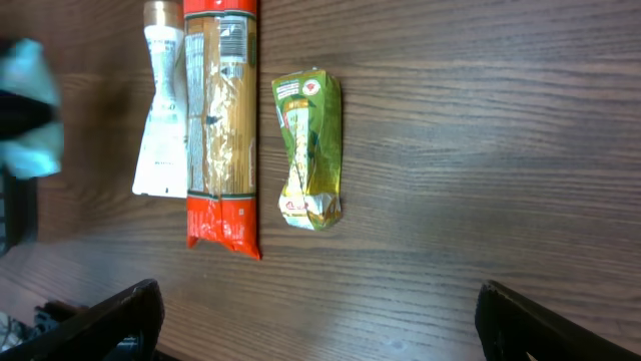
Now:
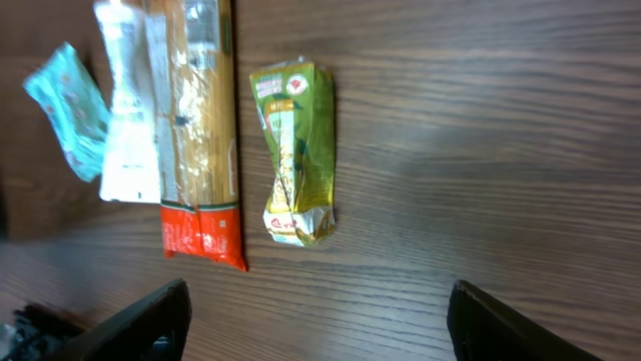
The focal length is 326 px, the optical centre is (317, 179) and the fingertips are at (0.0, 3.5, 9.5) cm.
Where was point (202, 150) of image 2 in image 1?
[227, 146]
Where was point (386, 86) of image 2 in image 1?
[385, 91]
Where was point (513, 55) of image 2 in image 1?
[490, 64]
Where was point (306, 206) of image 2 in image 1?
[316, 191]
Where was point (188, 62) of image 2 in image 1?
[220, 71]
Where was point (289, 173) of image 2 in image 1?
[303, 160]
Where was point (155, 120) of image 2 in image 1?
[187, 122]
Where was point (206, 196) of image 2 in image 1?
[228, 186]
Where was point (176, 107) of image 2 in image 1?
[207, 109]
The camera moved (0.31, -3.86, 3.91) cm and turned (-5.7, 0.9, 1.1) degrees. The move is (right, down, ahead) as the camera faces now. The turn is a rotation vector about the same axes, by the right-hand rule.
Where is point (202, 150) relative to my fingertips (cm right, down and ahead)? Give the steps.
Match in image 1: (227, 146)
Lens distortion: small
Corrected for the turn = (227, 146) rotated by (5.7, -0.9, -1.1) degrees = (219, 114)
Disparity in y = 114 - 150 = -36 px
Pixels from centre = 114 - 179 = -65 px
Depth = (focal length * move down - pixels from centre * move ahead) / disparity = (326 * (-3.86) - (-65) * 3.91) / (-36) = (-1258.36 - (-254.15)) / (-36) = -1004.21 / (-36) = 27.9 cm
Right of the camera = (x - centre x) * depth / focal length = (202 - 317) * 27.9 / 326 = -9.8 cm
Down from the camera = (y - centre y) * depth / focal length = (150 - 179) * 27.9 / 326 = -2.5 cm
From the fingertips = (right, down, depth) - fingertips = (-9.8, -2.5, 27.9) - (0.0, 3.5, 9.5) = (-9.8, -6.0, 18.4) cm
Would the fingertips close on that exact spot? no
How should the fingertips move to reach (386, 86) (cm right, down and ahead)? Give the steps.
Match in image 1: (385, 91)
Lens distortion: small
Corrected for the turn = (385, 91) rotated by (5.7, -0.9, -1.1) degrees = (380, 54)
Disparity in y = 54 - 86 = -32 px
Pixels from centre = 54 - 179 = -125 px
Depth = (focal length * move down - pixels from centre * move ahead) / disparity = (326 * (-3.86) - (-125) * 3.91) / (-32) = (-1258.36 - (-488.75)) / (-32) = -769.61 / (-32) = 24.1 cm
Right of the camera = (x - centre x) * depth / focal length = (386 - 317) * 24.1 / 326 = 5.1 cm
Down from the camera = (y - centre y) * depth / focal length = (86 - 179) * 24.1 / 326 = -6.9 cm
From the fingertips = (right, down, depth) - fingertips = (5.1, -6.9, 24.1) - (0.0, 3.5, 9.5) = (5.1, -10.4, 14.6) cm
Would the fingertips close on that exact spot? no
